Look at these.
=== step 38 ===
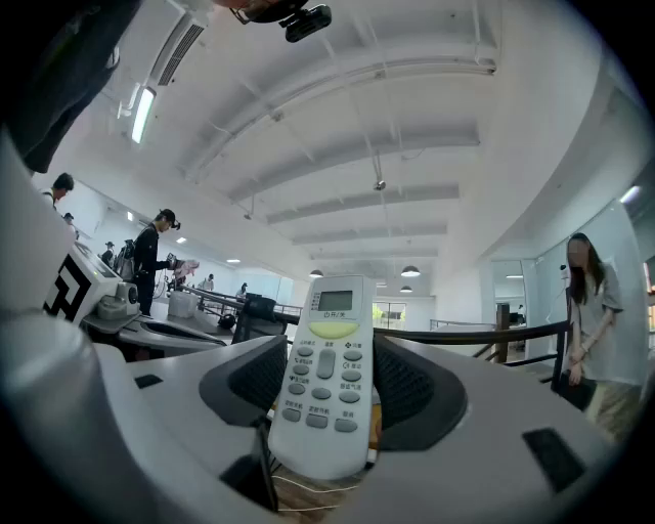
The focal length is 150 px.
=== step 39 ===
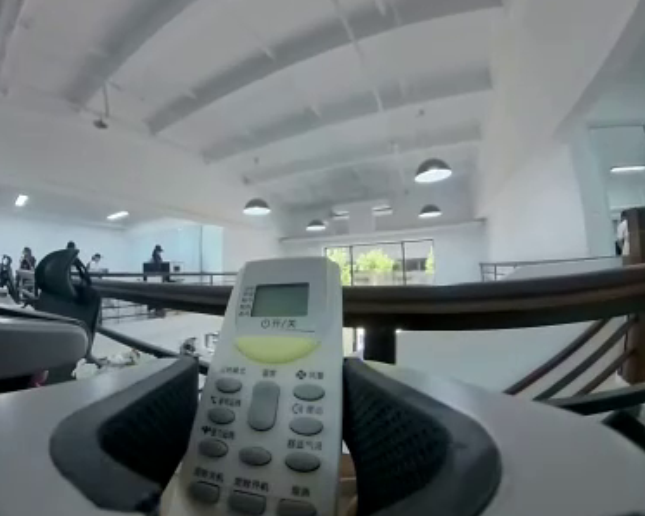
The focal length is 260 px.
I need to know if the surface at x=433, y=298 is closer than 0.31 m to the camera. Nope.
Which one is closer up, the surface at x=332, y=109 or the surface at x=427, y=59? The surface at x=427, y=59.
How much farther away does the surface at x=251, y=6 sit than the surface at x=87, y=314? 1.40 m.
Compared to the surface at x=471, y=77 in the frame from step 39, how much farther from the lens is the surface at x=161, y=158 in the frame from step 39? 0.98 m.
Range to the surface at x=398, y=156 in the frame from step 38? 2.13 m.
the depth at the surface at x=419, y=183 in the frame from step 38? 2.92 m.
